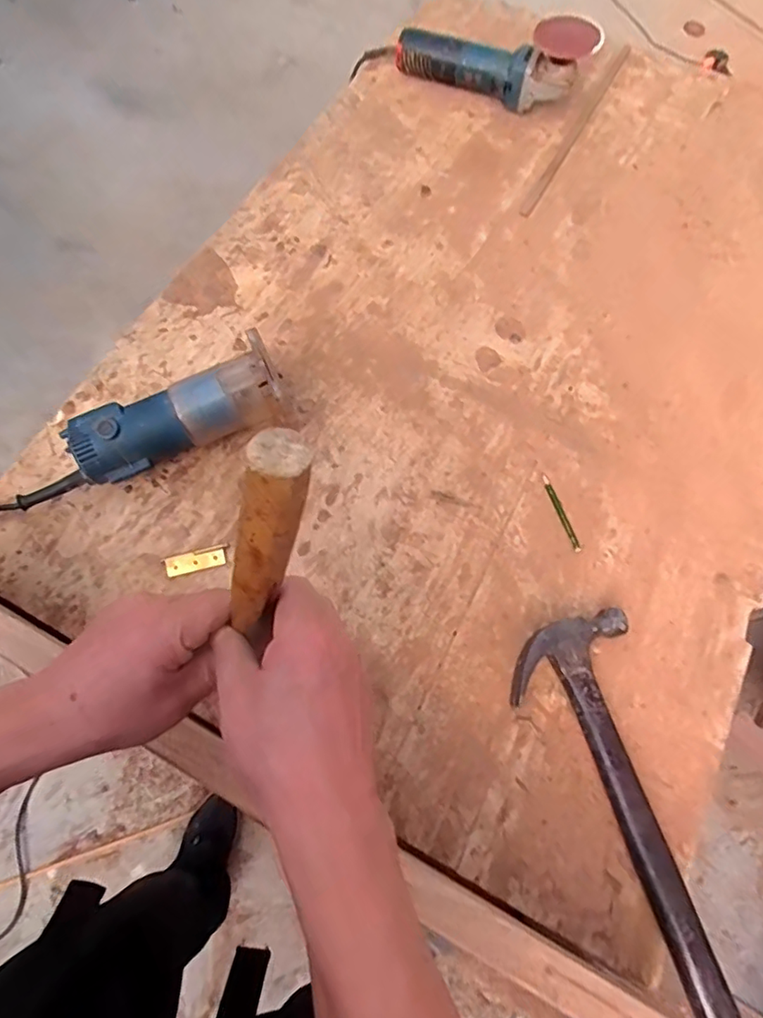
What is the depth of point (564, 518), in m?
0.59
